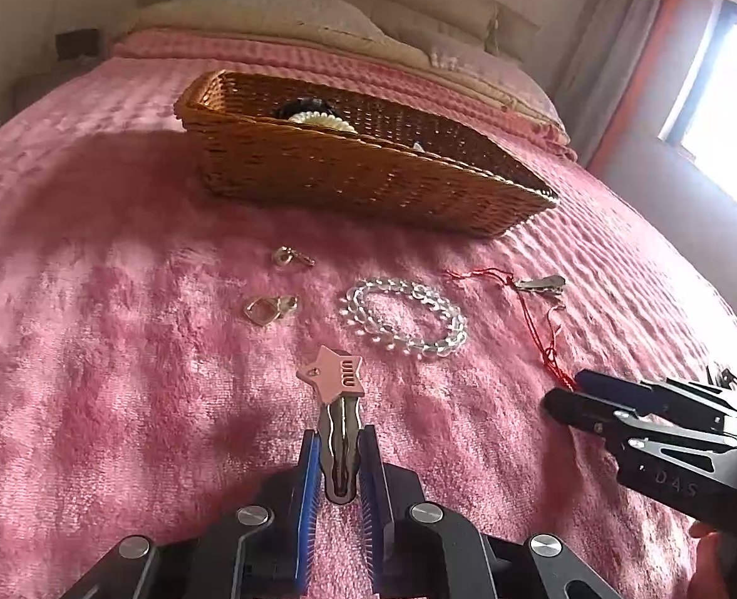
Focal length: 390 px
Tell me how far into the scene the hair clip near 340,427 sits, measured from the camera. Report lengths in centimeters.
12.0 centimeters.
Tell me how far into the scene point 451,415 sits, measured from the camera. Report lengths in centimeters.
15.6 centimeters.
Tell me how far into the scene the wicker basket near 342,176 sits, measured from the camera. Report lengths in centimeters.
23.2 centimeters.
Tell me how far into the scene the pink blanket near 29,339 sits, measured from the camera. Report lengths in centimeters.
11.0 centimeters.
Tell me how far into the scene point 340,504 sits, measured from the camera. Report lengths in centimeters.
10.8 centimeters.
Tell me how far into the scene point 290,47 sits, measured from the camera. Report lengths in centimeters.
91.2 centimeters.
